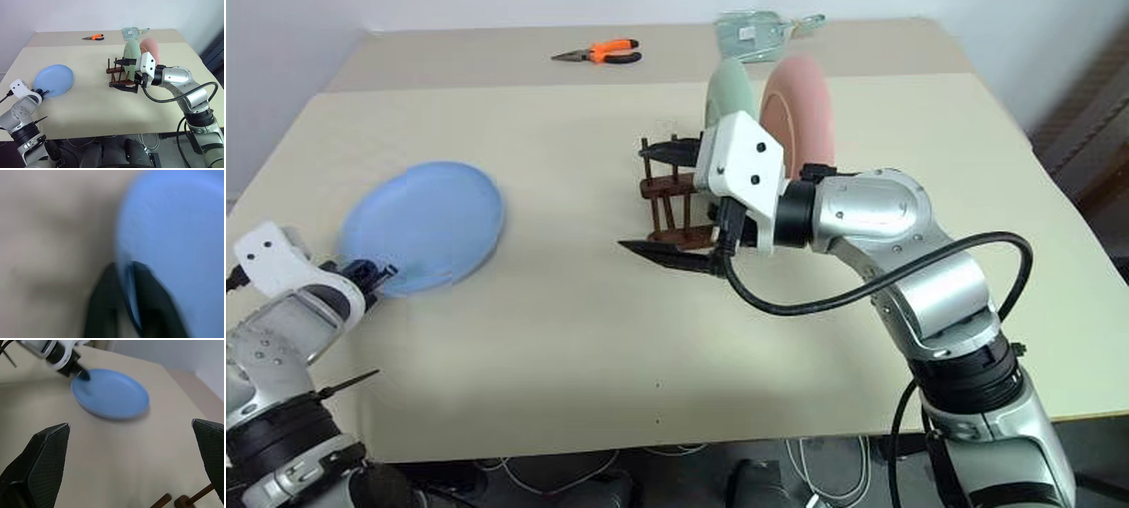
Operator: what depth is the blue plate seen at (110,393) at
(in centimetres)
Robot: It's roughly 46.1 centimetres from the lens.
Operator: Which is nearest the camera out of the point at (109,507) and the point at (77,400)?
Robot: The point at (109,507) is nearer the lens.
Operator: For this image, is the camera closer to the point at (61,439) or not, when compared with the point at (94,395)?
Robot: Yes.
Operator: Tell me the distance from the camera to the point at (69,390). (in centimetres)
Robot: Looks like 42.1 centimetres.
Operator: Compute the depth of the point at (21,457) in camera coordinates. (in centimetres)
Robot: About 6.4 centimetres.
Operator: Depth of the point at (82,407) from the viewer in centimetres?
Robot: Roughly 39.0 centimetres from the viewpoint.
